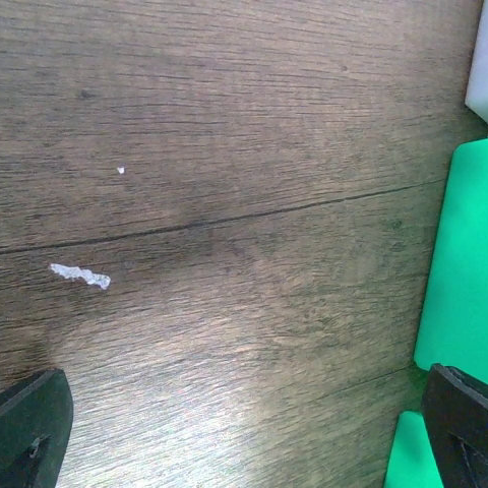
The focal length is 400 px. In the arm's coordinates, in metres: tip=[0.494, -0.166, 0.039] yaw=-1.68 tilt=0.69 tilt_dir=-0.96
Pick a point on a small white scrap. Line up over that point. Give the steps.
Small white scrap: at (68, 271)
Where the gripper would land: (198, 364)
Offset right in the image ≈ -0.035 m
Offset up in the image ≈ 0.029 m
Image right, in the arm's axes = (cos(yaw), sin(yaw)) = (cos(-1.68), sin(-1.68)) = (-0.109, -0.994)
Image up, in the arm's axes = (-sin(yaw), cos(yaw)) = (0.994, -0.109)
Move = offset right * image right + offset up * image up = -0.035 * (-0.109, -0.994) + 0.029 * (0.994, -0.109) = (0.033, 0.032) m
New position = tip + move = (0.494, -0.166) + (0.033, 0.032) = (0.527, -0.134) m
Distance to move = sqrt(0.033^2 + 0.032^2) = 0.046 m
Lined up before moving (within 0.02 m)? 0.046 >= 0.02, so no
